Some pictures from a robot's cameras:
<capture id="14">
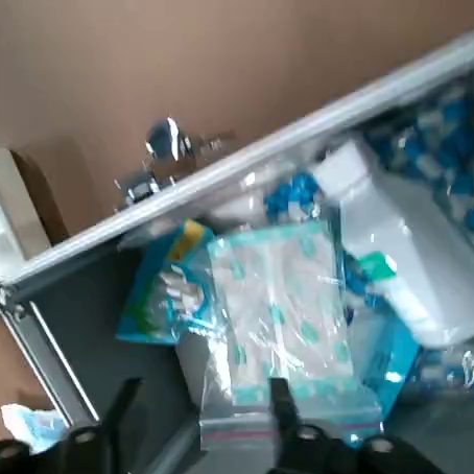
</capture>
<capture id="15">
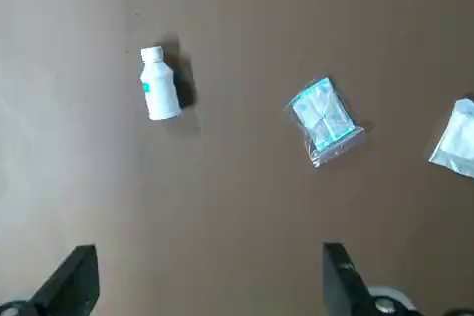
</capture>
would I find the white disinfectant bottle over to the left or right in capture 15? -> Left.
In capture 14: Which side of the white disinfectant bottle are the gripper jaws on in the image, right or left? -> Left.
